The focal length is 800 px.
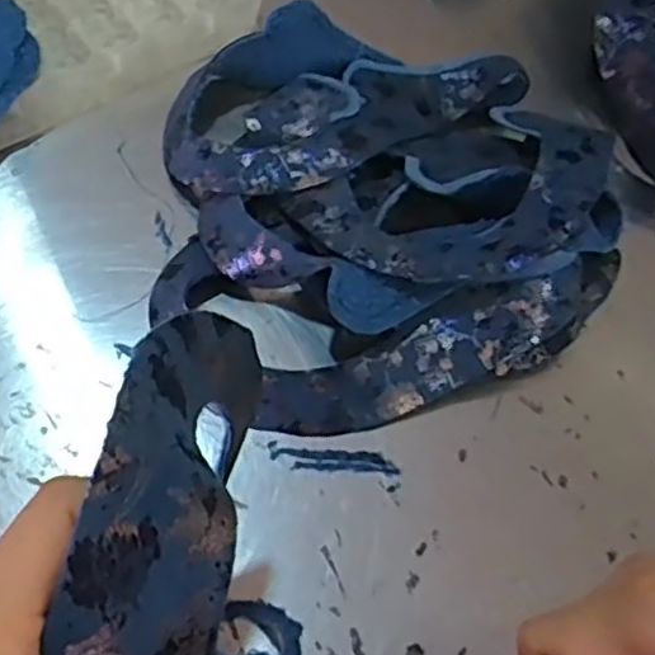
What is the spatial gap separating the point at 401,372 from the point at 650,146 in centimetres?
26.6

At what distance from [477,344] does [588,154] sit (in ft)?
0.476

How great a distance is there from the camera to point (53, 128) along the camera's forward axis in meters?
0.528

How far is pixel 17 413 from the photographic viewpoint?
1.422ft

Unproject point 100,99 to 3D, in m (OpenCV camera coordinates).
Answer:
(-0.160, -0.162, 0.535)

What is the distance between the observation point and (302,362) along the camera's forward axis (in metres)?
0.481

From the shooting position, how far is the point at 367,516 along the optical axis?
44.2cm

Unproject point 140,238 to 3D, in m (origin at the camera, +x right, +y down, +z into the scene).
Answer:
(-0.122, -0.059, 0.503)

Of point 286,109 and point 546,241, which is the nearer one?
point 546,241

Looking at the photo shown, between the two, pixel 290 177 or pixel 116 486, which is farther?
pixel 290 177

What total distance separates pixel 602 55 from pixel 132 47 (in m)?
0.355

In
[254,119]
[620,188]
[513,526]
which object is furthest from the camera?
[620,188]

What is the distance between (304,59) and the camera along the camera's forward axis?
56.0cm

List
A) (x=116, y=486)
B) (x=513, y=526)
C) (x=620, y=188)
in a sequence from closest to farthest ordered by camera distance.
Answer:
1. (x=116, y=486)
2. (x=513, y=526)
3. (x=620, y=188)

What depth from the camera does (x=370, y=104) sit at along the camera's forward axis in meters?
0.547

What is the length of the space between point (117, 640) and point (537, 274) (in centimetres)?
34.8

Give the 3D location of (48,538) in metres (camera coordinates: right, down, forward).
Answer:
(-0.063, 0.047, 0.176)

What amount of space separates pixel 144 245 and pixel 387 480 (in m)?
0.207

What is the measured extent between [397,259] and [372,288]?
2.2 centimetres

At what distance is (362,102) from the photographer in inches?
21.50

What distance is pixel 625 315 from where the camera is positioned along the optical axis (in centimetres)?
53.2

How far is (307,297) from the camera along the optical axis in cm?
50.6

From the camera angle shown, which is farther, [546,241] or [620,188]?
[620,188]
